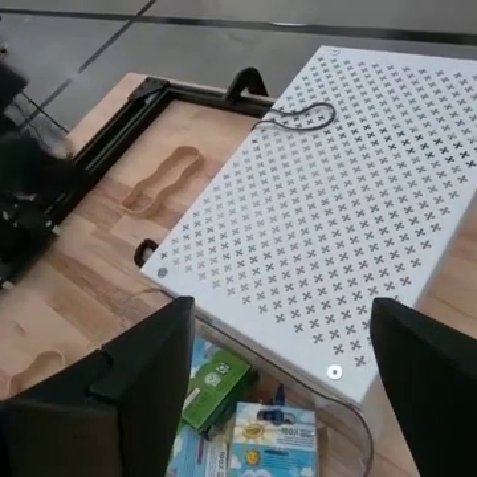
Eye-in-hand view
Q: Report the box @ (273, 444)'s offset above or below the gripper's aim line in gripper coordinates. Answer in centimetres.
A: Down by 22.3 centimeters.
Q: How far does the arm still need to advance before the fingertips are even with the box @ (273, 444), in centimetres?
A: Approx. 17.2 centimeters.
